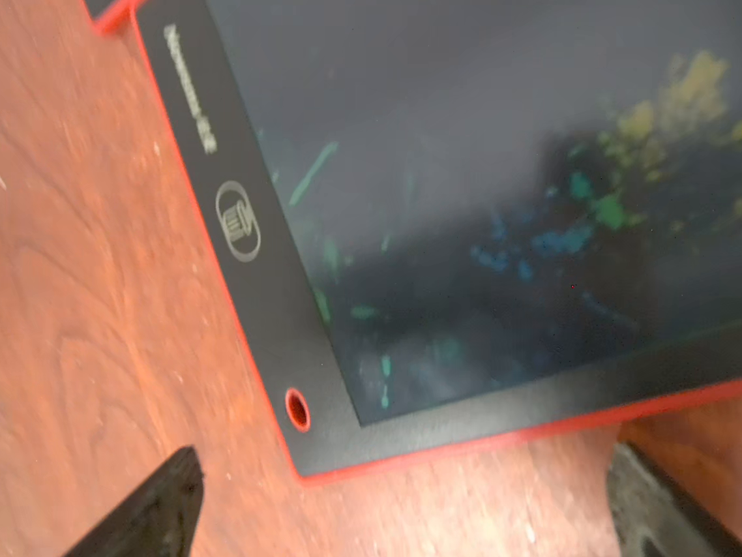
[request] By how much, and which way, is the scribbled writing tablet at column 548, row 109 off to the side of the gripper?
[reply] Right by 2.8 cm.
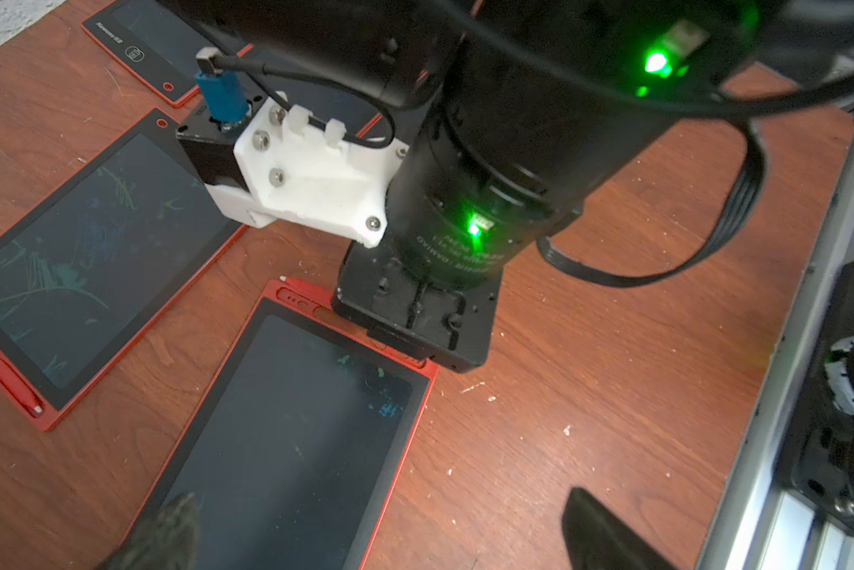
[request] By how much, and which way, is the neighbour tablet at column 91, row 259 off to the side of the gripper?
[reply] Left by 22.5 cm.
